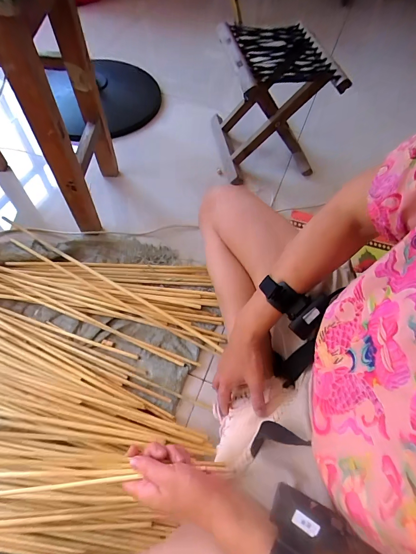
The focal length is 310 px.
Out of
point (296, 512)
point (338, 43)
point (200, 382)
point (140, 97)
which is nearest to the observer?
point (296, 512)

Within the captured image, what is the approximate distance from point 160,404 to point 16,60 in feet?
1.788

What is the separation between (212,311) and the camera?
640 mm

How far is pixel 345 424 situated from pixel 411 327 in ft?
0.409

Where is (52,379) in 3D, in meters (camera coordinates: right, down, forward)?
(-0.261, 0.172, 0.524)

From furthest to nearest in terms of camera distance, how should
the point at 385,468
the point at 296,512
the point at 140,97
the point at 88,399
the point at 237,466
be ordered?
the point at 140,97, the point at 88,399, the point at 237,466, the point at 296,512, the point at 385,468

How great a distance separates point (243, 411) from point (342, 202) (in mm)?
341

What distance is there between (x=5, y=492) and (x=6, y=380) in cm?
15.7

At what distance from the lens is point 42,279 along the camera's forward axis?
0.636 metres

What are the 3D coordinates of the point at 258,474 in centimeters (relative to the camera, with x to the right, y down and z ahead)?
(6.3, 25.0, 39.5)

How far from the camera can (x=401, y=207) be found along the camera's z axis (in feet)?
0.995

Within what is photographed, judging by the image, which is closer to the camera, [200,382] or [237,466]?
[237,466]

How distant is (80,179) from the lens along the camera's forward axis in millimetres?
587

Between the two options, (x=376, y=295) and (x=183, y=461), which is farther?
(x=183, y=461)

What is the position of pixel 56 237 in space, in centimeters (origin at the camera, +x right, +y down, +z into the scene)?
(-34.9, -9.1, 71.7)

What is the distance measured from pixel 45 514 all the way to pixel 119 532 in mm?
105

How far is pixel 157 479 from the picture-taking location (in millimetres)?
352

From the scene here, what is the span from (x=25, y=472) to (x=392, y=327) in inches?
20.32

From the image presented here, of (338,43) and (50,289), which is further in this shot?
(338,43)

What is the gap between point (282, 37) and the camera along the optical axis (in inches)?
29.02

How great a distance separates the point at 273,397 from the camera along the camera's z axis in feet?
1.628

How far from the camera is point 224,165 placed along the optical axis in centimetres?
86.3

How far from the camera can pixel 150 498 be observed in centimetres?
35.1
